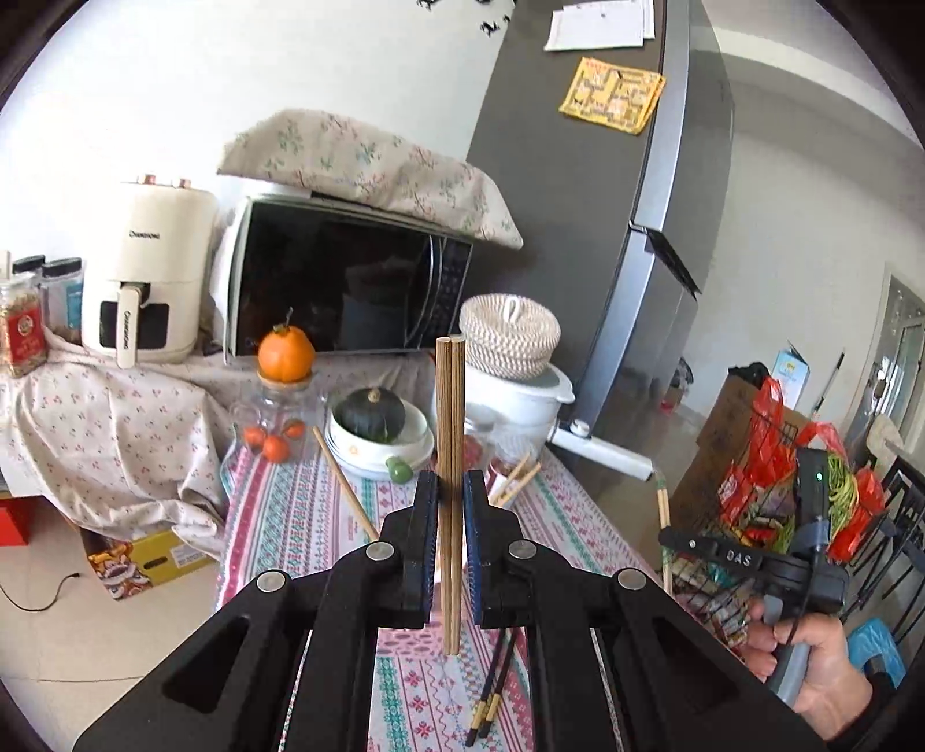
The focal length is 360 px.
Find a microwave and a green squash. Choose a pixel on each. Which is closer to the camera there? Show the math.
Microwave: pixel (364, 277), depth ≈ 59.1 cm
Green squash: pixel (370, 413), depth ≈ 51.2 cm
Comparison: 51.2 < 59.1
Closer: green squash
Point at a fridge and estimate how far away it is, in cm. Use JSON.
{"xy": [614, 215], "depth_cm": 64.7}
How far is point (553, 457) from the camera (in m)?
0.734
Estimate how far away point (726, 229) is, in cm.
219.9
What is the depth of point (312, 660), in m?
0.046
